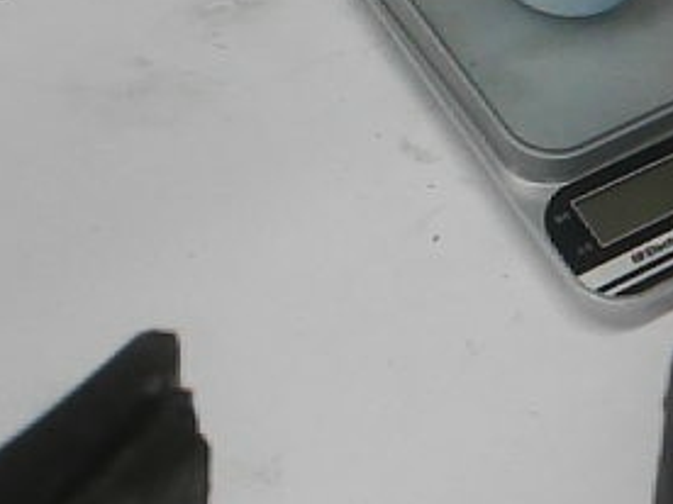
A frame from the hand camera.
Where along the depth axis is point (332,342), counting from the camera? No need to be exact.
About 41 centimetres.
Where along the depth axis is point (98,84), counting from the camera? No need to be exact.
About 47 centimetres.
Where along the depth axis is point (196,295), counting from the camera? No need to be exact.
About 42 centimetres.
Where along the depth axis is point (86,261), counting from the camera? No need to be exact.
About 43 centimetres.
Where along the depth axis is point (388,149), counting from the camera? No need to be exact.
About 45 centimetres.
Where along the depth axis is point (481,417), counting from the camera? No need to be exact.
About 40 centimetres.
